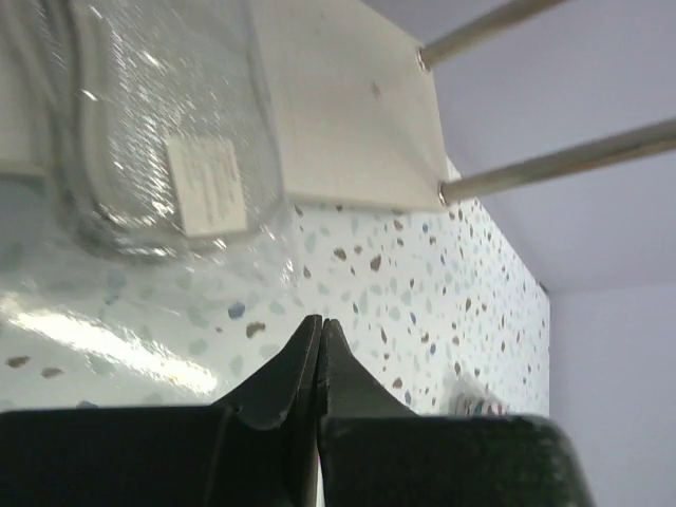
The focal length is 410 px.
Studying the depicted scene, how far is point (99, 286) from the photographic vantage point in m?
0.24

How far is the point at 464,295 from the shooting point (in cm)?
60.6

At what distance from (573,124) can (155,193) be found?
1.962 ft

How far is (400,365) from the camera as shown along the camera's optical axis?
1.507 feet

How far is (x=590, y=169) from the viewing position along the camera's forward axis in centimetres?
36.6

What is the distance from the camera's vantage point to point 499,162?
2.191ft

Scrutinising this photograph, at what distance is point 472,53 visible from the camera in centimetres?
52.5

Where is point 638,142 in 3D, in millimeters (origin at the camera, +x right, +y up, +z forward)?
(244, 95, 338)

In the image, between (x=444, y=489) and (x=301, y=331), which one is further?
(x=301, y=331)

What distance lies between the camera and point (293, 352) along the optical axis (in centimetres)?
10.6

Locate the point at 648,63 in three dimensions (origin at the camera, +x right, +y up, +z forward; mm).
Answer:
(357, 227, 480)

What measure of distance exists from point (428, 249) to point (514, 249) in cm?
35.6

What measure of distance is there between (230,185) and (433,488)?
6.52 inches

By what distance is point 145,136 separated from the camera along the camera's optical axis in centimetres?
15.3

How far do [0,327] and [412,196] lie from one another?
32.7 cm

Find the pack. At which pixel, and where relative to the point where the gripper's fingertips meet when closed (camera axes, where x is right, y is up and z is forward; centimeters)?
[158,137], offset (-6.3, 7.0, 0.8)

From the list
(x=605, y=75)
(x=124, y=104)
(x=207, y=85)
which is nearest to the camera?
(x=124, y=104)

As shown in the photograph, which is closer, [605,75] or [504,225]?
[605,75]
